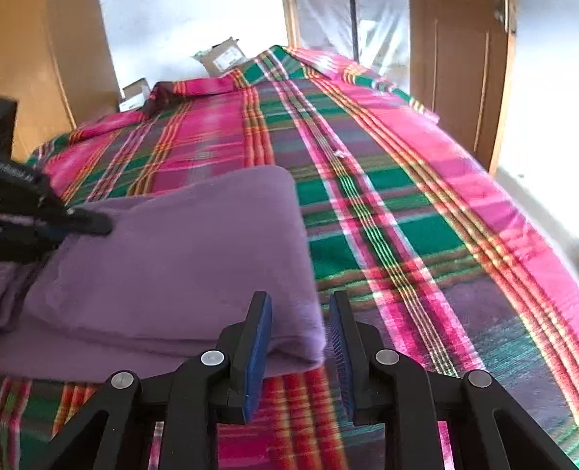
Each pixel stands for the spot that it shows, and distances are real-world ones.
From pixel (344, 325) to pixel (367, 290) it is 7.8 cm.
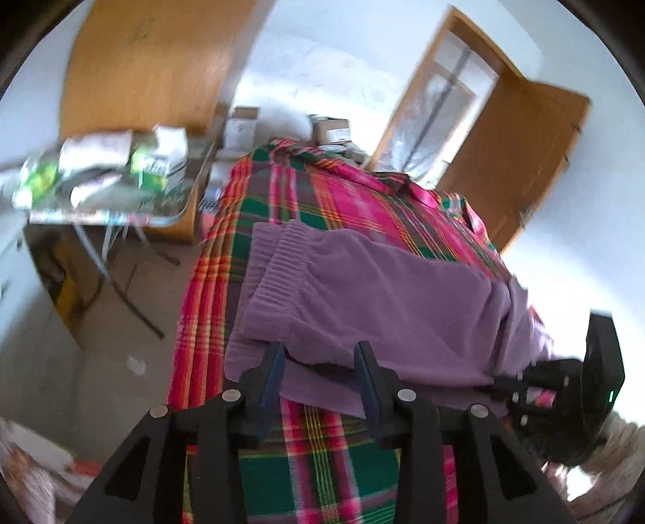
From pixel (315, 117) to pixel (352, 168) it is 97.4 cm.
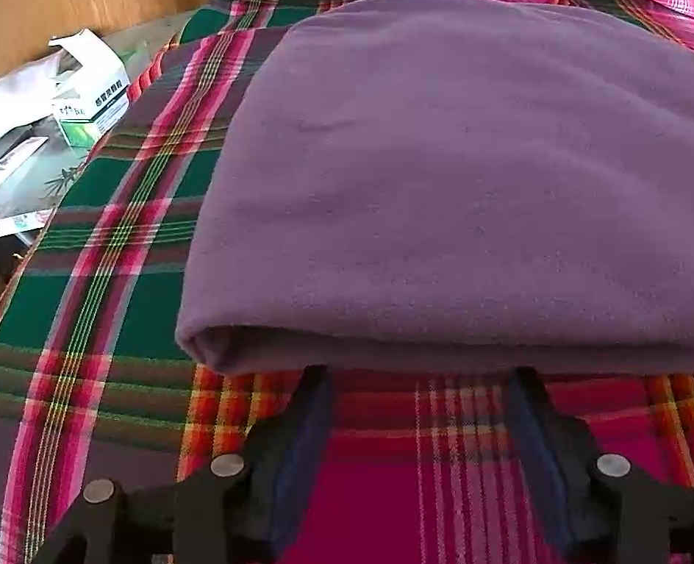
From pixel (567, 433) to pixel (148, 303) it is 14.5 cm.
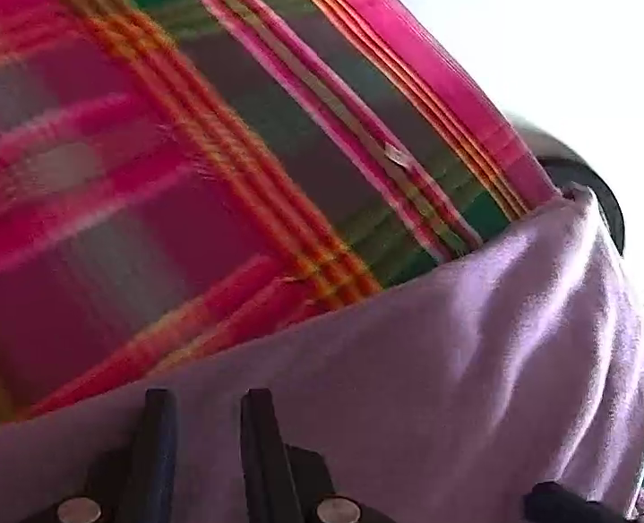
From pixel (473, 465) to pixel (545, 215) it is 15.3 cm.
